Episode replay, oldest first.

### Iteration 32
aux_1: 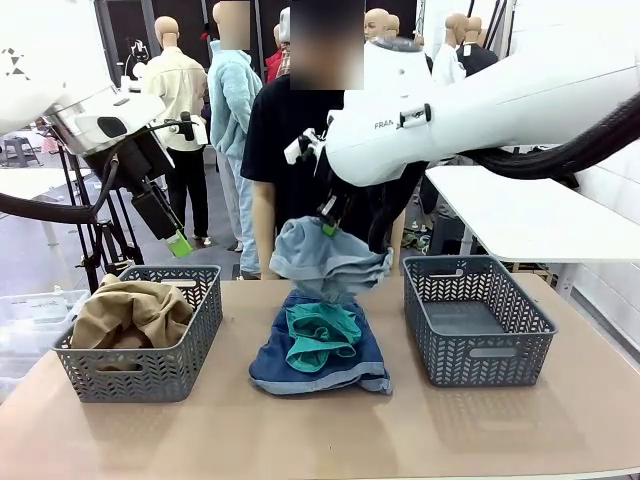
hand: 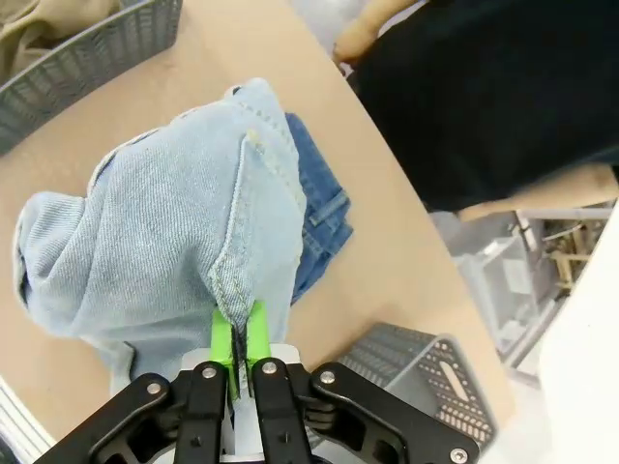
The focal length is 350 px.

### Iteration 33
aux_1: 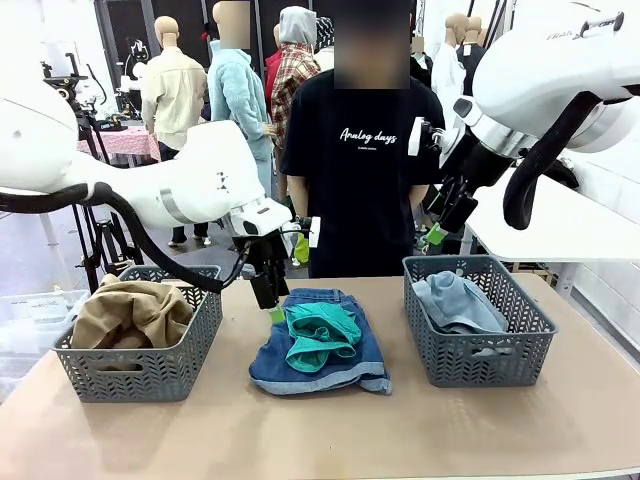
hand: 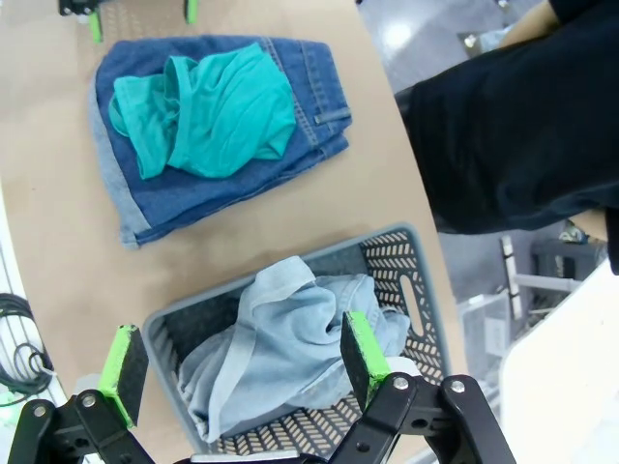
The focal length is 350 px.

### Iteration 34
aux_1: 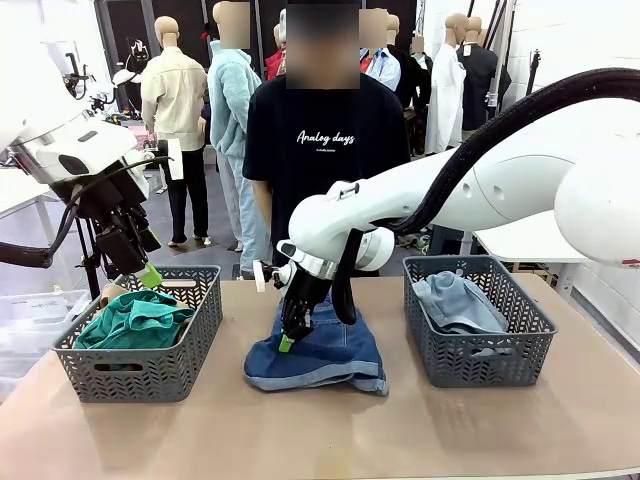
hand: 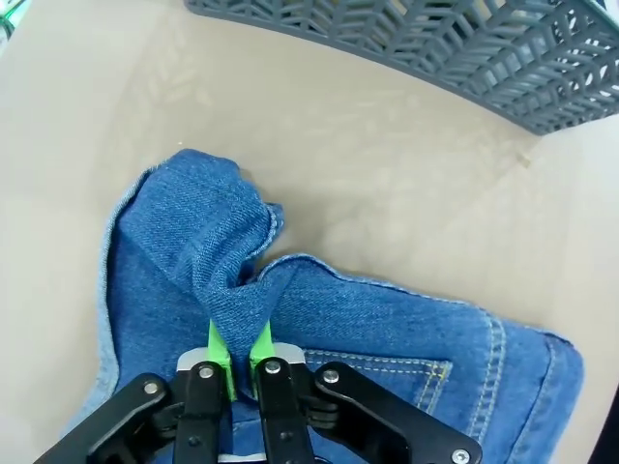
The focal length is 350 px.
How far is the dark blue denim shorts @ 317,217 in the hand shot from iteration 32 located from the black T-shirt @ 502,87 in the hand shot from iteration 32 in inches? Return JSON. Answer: {"answer_in": 11.2}
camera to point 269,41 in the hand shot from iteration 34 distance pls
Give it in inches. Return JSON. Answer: {"answer_in": 7.8}
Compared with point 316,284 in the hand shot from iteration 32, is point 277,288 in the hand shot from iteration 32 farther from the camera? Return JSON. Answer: {"answer": false}
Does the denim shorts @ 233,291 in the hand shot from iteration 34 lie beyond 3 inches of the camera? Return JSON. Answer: {"answer": true}
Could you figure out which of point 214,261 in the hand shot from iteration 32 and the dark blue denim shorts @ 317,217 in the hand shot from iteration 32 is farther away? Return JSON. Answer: {"answer": "dark blue denim shorts @ 317,217 in the hand shot from iteration 32"}
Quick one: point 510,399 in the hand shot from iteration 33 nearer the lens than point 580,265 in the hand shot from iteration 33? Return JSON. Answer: {"answer": true}
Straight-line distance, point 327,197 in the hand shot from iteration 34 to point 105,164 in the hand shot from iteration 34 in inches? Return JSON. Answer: {"answer_in": 5.6}
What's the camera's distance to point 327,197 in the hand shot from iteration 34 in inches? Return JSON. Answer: {"answer_in": 7.8}
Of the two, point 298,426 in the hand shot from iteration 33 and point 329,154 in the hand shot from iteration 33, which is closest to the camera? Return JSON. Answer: {"answer": "point 298,426 in the hand shot from iteration 33"}
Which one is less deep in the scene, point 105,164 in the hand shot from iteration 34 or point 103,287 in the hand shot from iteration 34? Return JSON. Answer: {"answer": "point 103,287 in the hand shot from iteration 34"}
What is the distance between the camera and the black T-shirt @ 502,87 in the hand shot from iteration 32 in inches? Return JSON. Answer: {"answer_in": 14.0}
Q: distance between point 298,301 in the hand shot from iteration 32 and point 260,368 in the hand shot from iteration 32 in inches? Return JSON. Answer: {"answer_in": 12.8}
